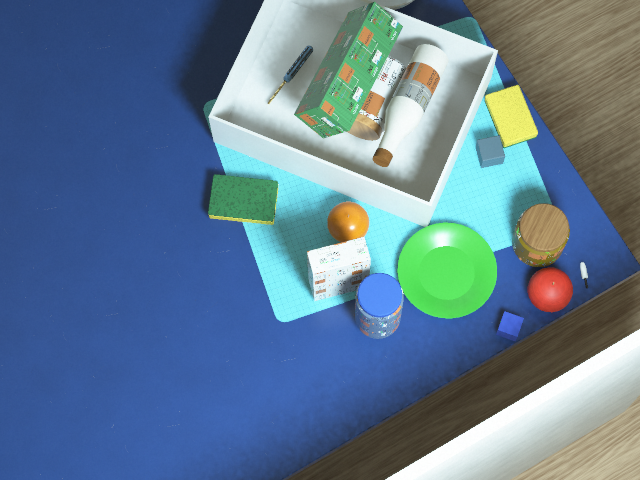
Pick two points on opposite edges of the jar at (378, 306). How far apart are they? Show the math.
Actual size ≈ 7.6 cm
Endpoints: (355, 306), (402, 306)
Size in pixels = 402 − 355 = 47 px
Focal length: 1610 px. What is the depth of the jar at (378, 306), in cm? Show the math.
Distance = focal length × actual size ÷ size in pixels = 1610 × 7.6 ÷ 47 = 260.3 cm
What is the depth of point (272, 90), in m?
2.819
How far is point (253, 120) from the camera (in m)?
2.803
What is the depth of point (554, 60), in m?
3.570
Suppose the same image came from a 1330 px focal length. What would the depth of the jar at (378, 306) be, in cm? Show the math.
Distance = focal length × actual size ÷ size in pixels = 1330 × 7.6 ÷ 47 = 215.1 cm
